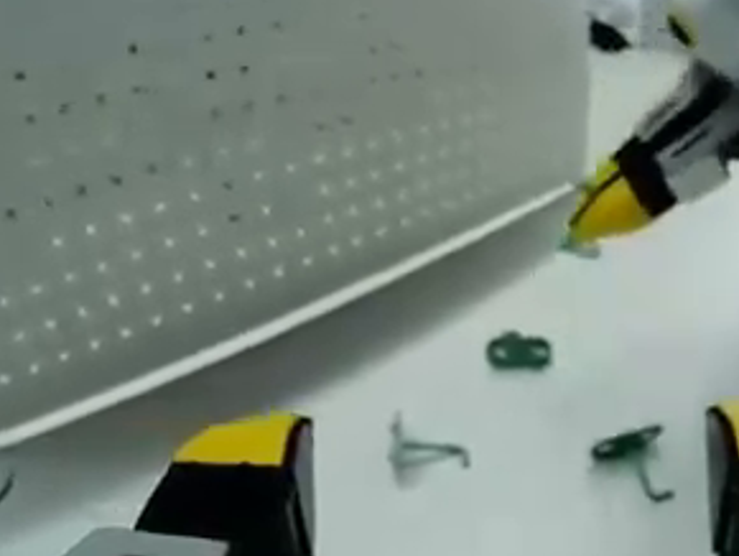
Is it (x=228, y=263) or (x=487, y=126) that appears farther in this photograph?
(x=487, y=126)

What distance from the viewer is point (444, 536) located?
10.07 inches

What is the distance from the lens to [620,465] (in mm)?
269

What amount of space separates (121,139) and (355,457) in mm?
240

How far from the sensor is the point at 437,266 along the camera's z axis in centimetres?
50.6

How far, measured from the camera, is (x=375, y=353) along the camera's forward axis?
0.404 meters

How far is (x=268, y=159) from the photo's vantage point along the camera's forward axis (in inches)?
15.14

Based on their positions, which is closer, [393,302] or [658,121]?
[658,121]

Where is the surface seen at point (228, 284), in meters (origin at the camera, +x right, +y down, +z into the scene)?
(-0.107, 0.008, 0.400)

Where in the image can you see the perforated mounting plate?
[215,100]

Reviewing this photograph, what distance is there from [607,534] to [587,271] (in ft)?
0.898

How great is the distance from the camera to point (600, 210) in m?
0.286

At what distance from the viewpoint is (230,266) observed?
396 mm

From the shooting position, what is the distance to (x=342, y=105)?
40.3cm

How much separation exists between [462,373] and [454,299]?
0.098 metres

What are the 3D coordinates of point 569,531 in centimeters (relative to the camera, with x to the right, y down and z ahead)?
(9.1, 13.4, 24.2)

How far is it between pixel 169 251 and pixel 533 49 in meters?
0.403

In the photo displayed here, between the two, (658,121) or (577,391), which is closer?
(658,121)
